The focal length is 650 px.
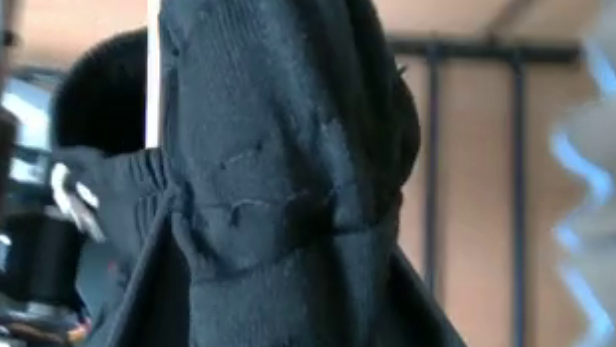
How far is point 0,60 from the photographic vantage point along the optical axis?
0.40 meters

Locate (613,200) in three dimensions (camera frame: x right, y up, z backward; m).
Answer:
(0.532, -0.050, -1.215)

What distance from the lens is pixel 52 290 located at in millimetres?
979

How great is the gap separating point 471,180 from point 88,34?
0.81 meters

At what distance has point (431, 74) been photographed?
1351mm

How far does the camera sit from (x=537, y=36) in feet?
4.55

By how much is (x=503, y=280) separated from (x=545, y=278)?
0.08 meters

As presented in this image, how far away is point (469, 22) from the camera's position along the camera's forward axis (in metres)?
1.39

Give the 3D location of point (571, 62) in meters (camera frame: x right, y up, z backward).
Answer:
(0.516, 0.217, -1.376)

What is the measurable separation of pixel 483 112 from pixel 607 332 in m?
0.47

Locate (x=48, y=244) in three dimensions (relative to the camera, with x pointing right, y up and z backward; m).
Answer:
(-0.414, -0.113, -0.984)

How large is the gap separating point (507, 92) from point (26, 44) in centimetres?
95.9

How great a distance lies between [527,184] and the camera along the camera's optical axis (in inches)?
51.72

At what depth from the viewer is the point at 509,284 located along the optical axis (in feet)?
4.16

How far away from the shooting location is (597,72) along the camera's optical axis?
1373mm

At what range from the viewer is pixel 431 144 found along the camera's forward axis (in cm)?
132.1
